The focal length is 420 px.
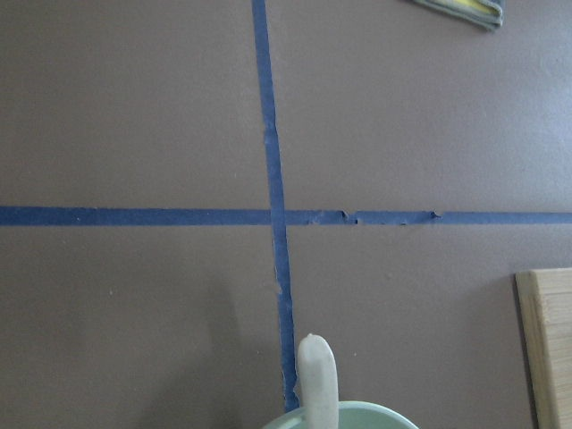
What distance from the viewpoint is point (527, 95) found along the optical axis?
389 millimetres

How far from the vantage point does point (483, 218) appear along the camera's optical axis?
1.099ft

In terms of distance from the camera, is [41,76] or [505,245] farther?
[505,245]

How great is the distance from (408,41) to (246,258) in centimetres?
22.9

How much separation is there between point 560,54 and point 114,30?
16.76 inches

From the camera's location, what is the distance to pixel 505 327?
32.2 cm

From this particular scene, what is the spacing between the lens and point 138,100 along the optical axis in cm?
24.5

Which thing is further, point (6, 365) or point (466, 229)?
point (466, 229)

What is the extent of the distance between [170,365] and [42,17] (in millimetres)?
206

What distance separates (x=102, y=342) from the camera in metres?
0.213

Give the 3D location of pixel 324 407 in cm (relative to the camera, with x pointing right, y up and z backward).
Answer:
(1.7, -8.5, -18.5)

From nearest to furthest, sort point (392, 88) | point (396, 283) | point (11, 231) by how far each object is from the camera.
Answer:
point (11, 231) → point (396, 283) → point (392, 88)

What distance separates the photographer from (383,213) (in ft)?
0.976

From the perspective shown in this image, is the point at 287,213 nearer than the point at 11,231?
No

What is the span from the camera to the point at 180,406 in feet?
0.727

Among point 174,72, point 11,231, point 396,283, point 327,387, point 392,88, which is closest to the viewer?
point 327,387

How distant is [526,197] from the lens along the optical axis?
1.184 ft

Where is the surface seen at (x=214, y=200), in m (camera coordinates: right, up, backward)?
(-0.043, 0.010, -0.251)

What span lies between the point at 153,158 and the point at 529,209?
0.312 metres

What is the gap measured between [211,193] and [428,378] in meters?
0.193

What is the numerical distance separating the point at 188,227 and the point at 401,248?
0.497 feet

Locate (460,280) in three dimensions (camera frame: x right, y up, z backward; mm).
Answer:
(131, -48, -313)

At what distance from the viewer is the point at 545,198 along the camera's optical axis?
370 mm
